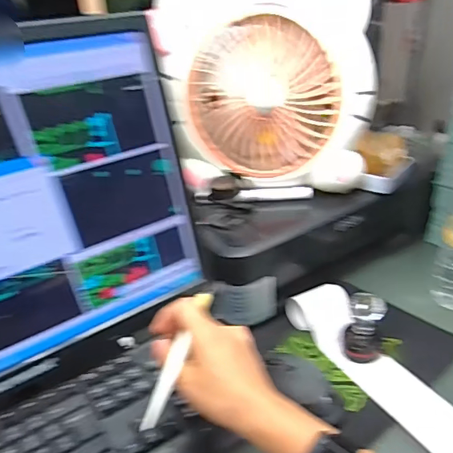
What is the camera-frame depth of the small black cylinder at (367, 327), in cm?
52.9
